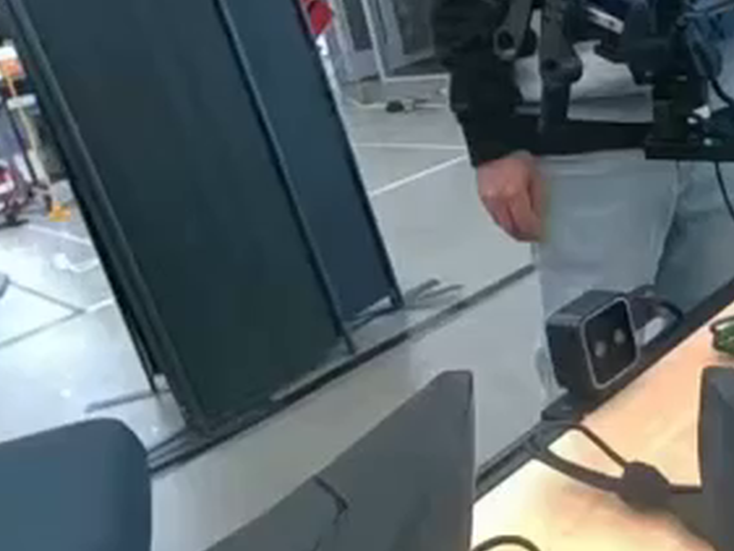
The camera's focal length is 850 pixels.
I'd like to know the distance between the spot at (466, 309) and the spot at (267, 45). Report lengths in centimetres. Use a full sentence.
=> Taking depth into account, the spot at (466, 309) and the spot at (267, 45) are 98.9 centimetres apart.
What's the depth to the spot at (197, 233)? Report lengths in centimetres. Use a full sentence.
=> The distance between the lens and the spot at (197, 233) is 240.2 centimetres.
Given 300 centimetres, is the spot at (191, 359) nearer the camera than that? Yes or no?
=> Yes.
